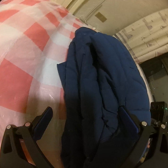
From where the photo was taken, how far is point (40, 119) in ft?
0.238

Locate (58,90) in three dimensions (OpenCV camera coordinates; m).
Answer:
(-0.040, 0.011, 0.120)

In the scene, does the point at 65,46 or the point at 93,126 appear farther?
the point at 65,46

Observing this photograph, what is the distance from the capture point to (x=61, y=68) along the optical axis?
0.449ft

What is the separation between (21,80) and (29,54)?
0.039 meters

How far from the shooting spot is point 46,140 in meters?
0.076

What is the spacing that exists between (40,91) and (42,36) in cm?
9.6

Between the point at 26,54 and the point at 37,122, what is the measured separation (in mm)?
84

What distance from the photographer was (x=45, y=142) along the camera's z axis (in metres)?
0.073

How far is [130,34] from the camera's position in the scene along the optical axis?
75.3 cm

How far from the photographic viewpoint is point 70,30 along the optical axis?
225 millimetres

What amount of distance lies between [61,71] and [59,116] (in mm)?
76

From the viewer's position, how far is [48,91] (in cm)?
10.6

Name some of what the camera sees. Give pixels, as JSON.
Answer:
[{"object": "patterned curtain", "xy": [157, 36]}, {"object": "red-and-white checked cloth", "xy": [15, 51]}, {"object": "dark blue quilted jacket", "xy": [99, 80]}]

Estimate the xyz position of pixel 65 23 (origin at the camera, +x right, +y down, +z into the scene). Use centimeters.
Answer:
(-6.7, -21.8, 21.9)

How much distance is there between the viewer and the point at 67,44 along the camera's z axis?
182mm

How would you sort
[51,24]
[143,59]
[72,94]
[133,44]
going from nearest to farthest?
[72,94]
[51,24]
[143,59]
[133,44]
